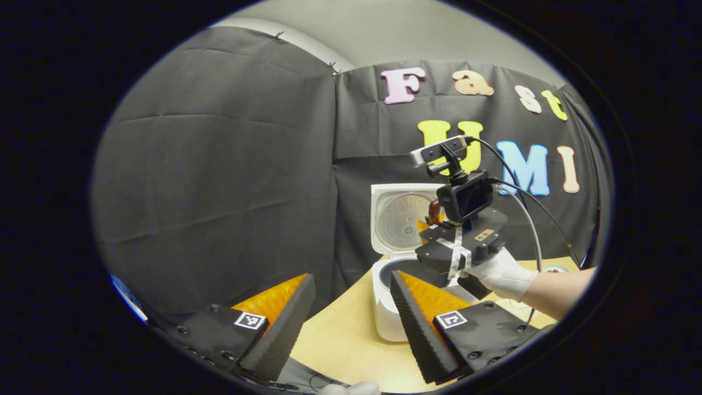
pixel (417,133) depth - 89.4cm
camera-to-pixel (332,107) distance - 105.3cm
pixel (361,187) camera depth - 105.2cm
farther item, pixel (389,77) vs pixel (484,135) - pixel (389,77)
pixel (473,120) z-depth - 72.2cm
Distance (pixel (209,201), pixel (389,77)) - 132.7cm
pixel (209,201) observed depth - 48.2cm
